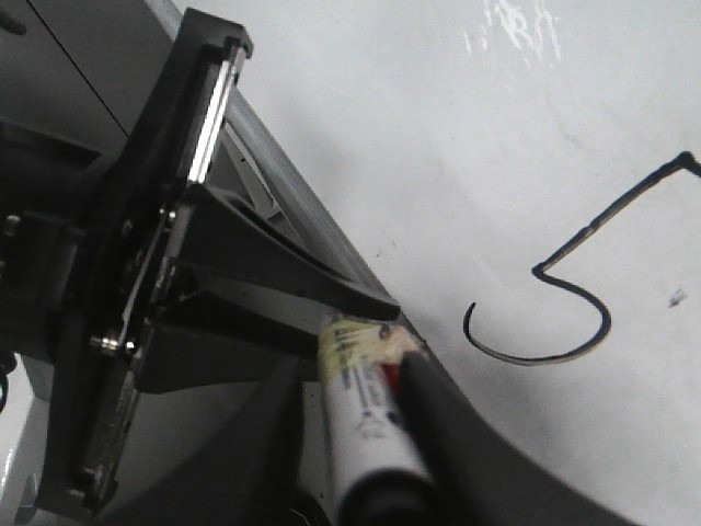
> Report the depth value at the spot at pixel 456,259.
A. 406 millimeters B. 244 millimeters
B.
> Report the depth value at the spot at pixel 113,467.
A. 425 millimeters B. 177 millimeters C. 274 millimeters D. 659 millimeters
B.
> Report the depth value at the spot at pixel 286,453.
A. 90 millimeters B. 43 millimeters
A.
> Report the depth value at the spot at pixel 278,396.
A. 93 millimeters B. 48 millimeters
A.
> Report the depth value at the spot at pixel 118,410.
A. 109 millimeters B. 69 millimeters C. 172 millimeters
C.
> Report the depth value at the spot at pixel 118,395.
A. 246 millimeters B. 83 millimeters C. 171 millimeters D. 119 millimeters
C.
